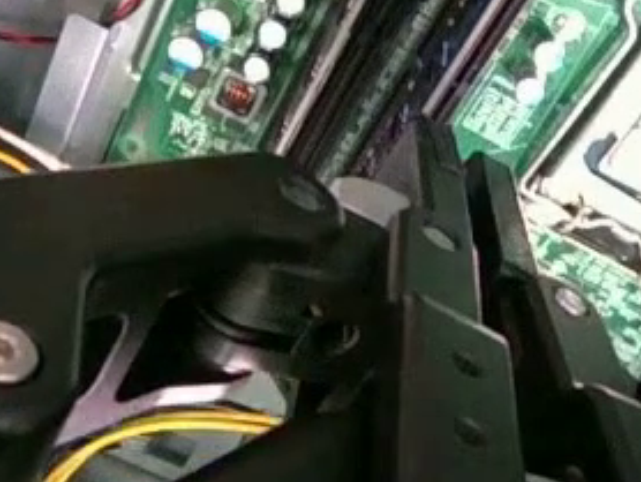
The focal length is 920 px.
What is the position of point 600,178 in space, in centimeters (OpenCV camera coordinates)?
(6.6, -1.5, 21.1)

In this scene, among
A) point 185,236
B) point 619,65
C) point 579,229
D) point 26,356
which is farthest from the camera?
point 579,229

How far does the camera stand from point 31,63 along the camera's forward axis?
23.8cm

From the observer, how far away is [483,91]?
20.9 centimetres

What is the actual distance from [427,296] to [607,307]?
0.146m

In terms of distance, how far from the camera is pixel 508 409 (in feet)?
0.299

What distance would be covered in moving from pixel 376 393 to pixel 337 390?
0.018m

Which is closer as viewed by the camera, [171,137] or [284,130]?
[284,130]

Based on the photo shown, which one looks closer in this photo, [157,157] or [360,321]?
[360,321]

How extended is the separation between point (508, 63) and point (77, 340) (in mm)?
148

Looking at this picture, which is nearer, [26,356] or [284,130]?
[26,356]

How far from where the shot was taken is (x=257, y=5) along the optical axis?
0.669 feet

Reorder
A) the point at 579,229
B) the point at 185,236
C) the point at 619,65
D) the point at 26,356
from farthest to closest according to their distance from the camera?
the point at 579,229 > the point at 619,65 > the point at 185,236 > the point at 26,356

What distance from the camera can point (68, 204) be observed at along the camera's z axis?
0.096 meters

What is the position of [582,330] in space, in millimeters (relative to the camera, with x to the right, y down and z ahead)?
(36, 12, 123)

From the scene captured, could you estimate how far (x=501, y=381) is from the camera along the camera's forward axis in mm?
95

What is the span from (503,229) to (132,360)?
2.55 inches

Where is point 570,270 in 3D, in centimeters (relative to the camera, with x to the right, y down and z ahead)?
(6.5, 0.8, 23.3)

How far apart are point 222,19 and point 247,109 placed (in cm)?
2.2

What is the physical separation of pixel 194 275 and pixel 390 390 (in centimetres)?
2.7

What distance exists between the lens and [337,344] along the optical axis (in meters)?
0.115

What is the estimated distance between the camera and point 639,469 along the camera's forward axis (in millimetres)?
90

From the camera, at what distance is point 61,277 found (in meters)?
0.086
